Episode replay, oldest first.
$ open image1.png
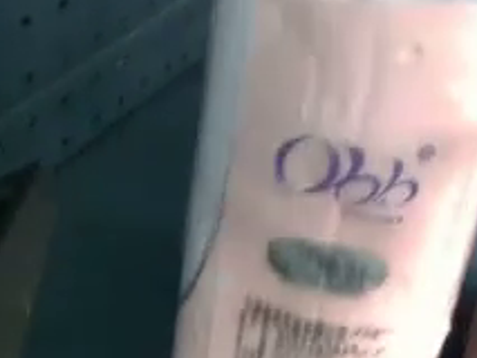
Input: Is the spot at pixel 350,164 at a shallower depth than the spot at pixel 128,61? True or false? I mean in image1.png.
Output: True
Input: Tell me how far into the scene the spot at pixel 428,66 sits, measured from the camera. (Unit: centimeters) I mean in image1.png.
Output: 12.1 centimetres
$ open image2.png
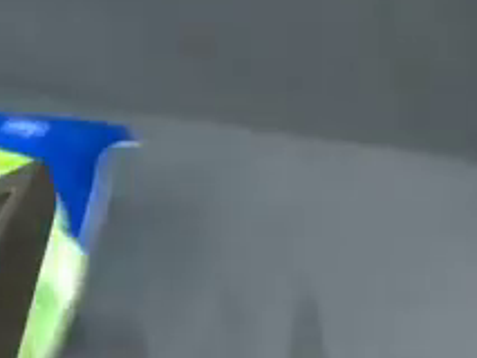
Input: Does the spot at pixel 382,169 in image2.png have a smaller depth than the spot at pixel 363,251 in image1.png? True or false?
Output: False
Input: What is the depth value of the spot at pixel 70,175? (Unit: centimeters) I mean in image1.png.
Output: 36.7 centimetres
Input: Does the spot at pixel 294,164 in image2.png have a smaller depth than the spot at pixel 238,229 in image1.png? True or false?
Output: False
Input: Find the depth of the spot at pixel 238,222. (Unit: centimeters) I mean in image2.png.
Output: 35.6 centimetres
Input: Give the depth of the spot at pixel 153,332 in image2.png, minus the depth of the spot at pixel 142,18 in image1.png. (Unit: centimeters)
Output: -6.7 centimetres
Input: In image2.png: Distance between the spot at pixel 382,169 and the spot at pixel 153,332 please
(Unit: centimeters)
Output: 14.4 centimetres
